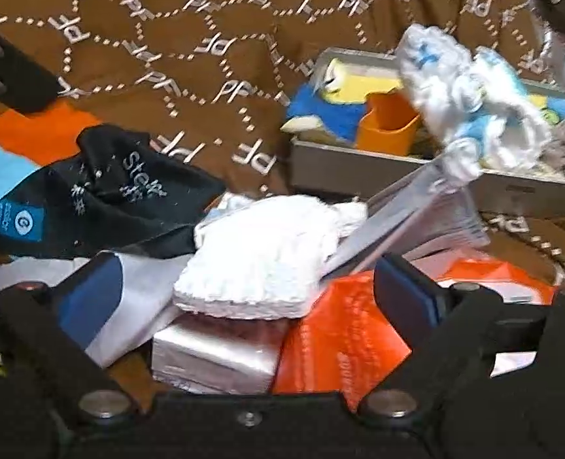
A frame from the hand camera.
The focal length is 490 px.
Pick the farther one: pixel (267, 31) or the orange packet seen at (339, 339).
Pixel (267, 31)
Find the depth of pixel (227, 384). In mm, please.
176 millimetres
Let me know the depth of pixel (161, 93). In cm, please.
34.7 centimetres
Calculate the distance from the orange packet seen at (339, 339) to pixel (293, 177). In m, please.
0.177 metres
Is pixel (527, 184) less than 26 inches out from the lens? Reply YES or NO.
YES
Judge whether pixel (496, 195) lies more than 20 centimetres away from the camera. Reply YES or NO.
YES
